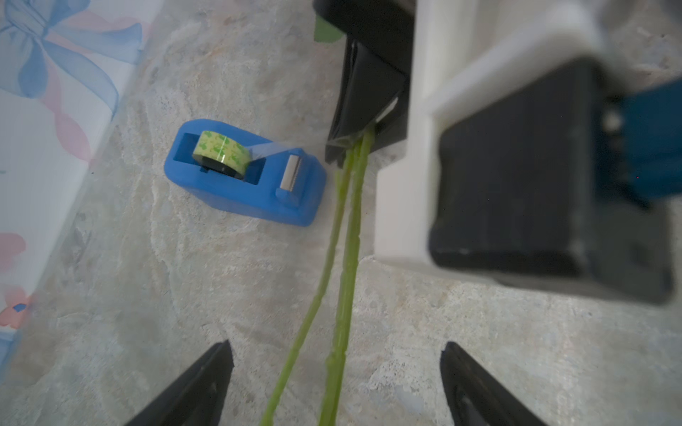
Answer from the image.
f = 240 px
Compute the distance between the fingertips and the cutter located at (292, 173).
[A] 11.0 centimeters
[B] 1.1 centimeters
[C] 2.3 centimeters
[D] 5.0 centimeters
[A]

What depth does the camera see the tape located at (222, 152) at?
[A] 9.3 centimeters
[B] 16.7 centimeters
[B]

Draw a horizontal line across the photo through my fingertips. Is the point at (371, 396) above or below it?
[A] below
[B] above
[A]

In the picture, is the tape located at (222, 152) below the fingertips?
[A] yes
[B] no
[B]

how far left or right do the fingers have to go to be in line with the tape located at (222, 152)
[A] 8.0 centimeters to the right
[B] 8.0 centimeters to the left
[B]

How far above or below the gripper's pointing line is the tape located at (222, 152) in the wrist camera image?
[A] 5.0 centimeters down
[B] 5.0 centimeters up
[B]

